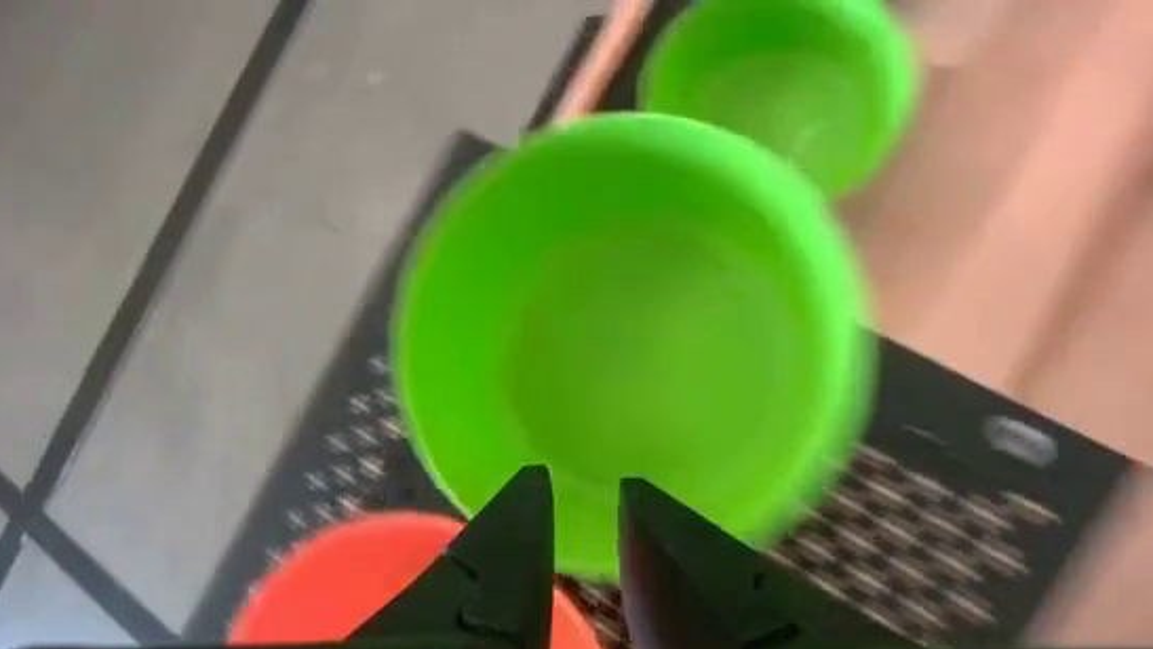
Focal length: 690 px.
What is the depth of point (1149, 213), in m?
0.309
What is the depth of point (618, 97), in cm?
36.9
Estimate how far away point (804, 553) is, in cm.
19.9
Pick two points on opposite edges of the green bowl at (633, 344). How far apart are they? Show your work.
True span ≈ 11.8 cm
Edge pixels: (400, 390), (864, 292)
Apparent span = √((864 − 400)² + (390 − 292)²) = 474 px
